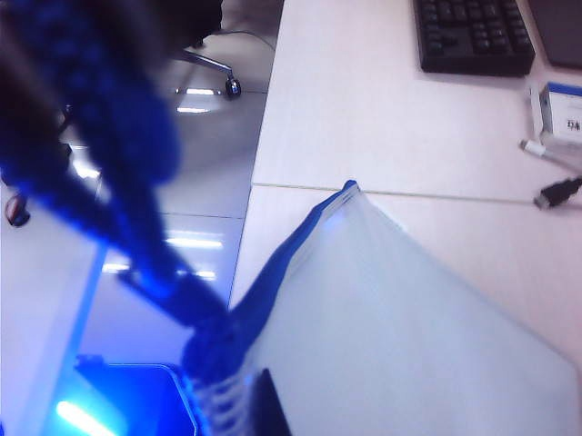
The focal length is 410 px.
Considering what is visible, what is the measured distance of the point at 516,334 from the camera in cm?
34.9

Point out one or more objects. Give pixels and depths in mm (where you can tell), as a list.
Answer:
- loose cable plug (555,191)
- keyboard (473,37): 535 mm
- zipper (283,263): 377 mm
- pouch (409,345): 338 mm

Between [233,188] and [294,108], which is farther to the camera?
[233,188]

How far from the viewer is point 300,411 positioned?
311 mm

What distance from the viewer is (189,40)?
1.210 m

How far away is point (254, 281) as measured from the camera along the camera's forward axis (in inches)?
14.64

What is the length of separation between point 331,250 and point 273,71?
0.923 ft

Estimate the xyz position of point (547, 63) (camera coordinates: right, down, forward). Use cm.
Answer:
(33.7, -20.6, 55.5)

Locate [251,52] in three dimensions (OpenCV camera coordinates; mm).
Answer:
(-189, -694, 1749)

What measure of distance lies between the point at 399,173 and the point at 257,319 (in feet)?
0.728

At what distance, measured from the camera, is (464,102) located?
0.512 m

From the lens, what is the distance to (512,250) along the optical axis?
0.395 meters

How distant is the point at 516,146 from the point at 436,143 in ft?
0.294

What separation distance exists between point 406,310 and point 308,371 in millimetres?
98

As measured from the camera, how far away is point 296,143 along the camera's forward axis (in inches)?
18.67

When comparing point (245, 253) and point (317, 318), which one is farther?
point (245, 253)

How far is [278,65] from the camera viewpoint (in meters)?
0.553
